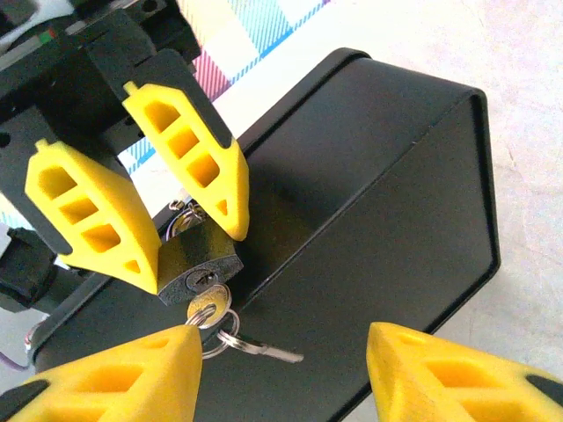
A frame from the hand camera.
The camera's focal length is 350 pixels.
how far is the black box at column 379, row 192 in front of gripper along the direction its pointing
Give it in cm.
Approximately 5.9 cm
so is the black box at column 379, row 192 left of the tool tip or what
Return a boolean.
False
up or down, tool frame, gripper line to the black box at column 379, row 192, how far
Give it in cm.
Up 1.9 cm
